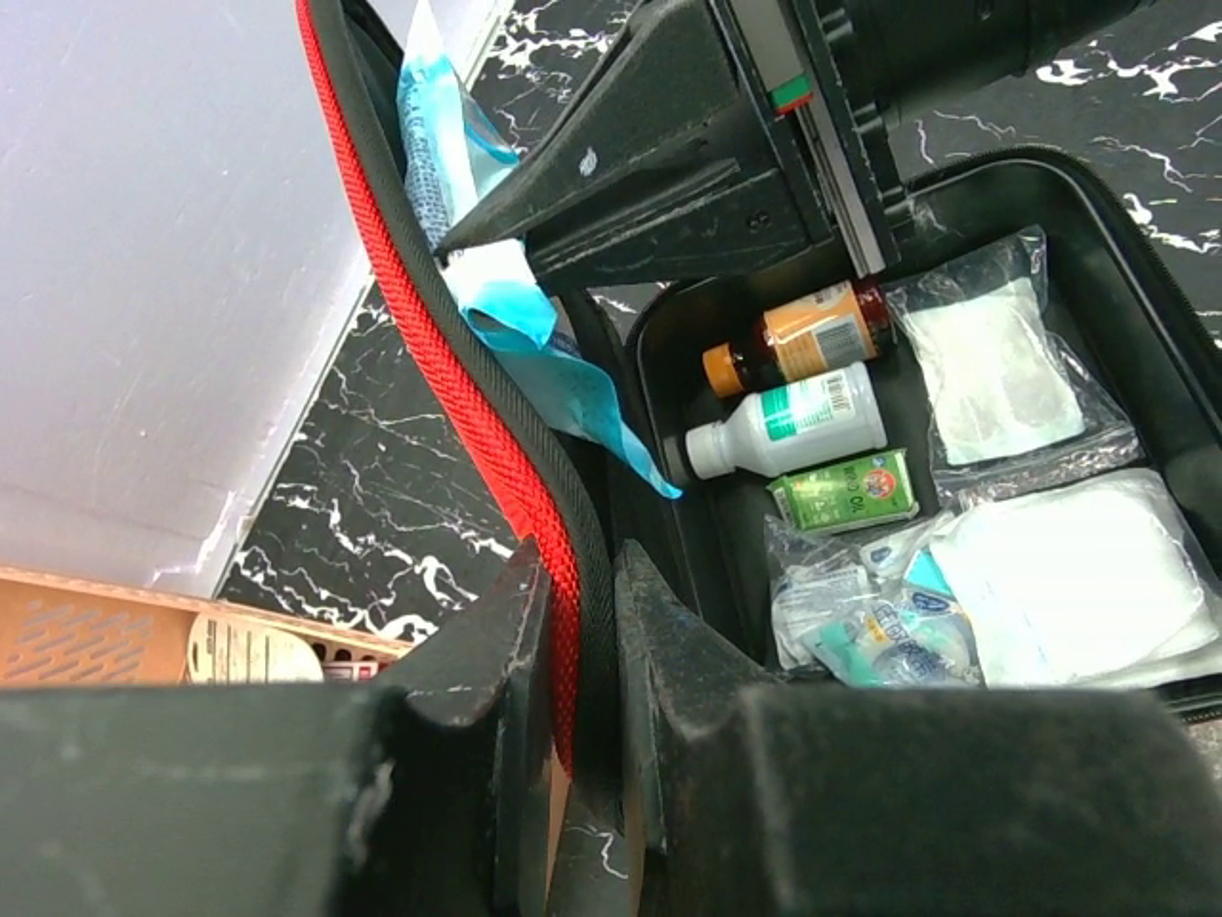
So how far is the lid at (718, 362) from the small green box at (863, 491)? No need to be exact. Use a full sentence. distance from the lid at (718, 362) to the small green box at (863, 491) is roughly 10 cm
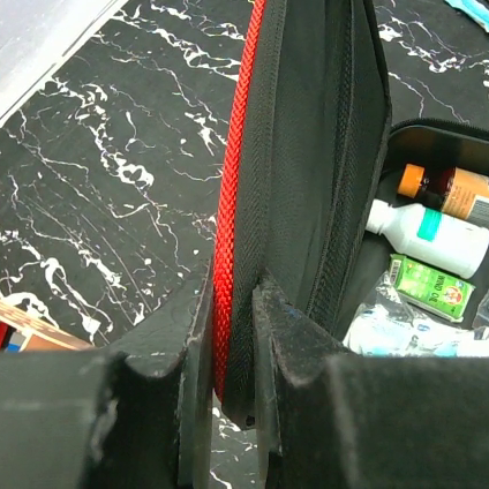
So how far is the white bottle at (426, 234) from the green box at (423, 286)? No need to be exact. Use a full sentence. distance from the white bottle at (426, 234) to the green box at (423, 286) is roughly 4 cm
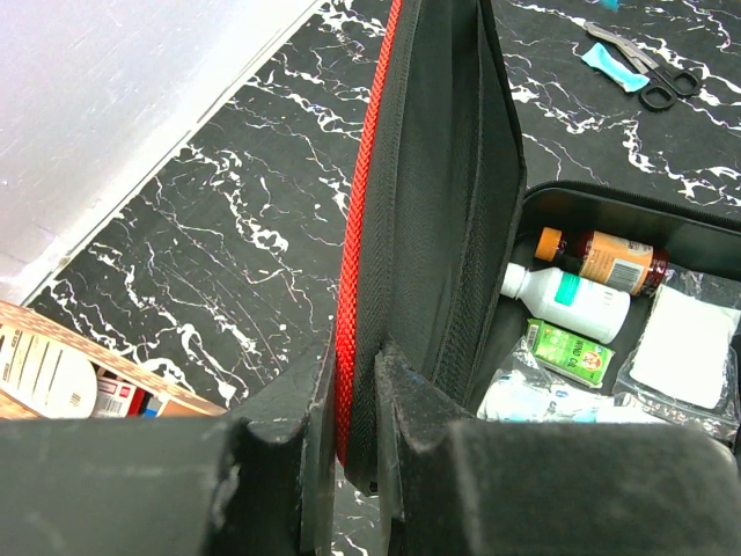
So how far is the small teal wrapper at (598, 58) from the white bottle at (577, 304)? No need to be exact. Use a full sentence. distance from the small teal wrapper at (598, 58) to the white bottle at (577, 304) is roughly 31 cm
